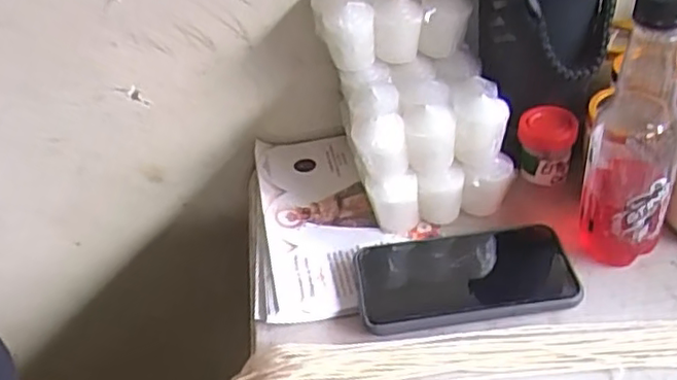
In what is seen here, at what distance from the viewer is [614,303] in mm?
456

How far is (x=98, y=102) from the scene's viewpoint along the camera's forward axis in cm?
61.3

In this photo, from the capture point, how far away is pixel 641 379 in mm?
411

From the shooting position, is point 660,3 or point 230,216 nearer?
point 660,3

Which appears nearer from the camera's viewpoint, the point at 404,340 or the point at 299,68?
the point at 404,340

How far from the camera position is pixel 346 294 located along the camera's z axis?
1.626 ft

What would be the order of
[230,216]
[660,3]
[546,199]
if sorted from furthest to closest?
[230,216]
[546,199]
[660,3]

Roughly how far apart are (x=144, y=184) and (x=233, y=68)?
0.156m

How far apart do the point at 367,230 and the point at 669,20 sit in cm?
27.3

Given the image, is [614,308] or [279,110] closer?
[614,308]

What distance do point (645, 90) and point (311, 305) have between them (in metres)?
0.285

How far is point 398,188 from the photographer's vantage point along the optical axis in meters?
0.513

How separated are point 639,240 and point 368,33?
9.96 inches

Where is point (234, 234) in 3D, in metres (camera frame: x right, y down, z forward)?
(-0.111, 0.047, 0.726)

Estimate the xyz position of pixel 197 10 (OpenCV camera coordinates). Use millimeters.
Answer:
(-120, -153, 581)

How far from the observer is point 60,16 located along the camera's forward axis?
57.1cm

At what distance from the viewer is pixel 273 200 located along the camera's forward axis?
583mm

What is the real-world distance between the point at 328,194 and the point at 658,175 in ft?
0.903

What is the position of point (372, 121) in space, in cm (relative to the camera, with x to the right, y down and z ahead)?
(2.5, -5.1, 49.2)

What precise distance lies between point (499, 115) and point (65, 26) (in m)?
0.366

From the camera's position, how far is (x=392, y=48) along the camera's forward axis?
21.29 inches

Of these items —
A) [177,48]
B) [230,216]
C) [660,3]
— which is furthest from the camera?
[230,216]

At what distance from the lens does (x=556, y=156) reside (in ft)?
1.709
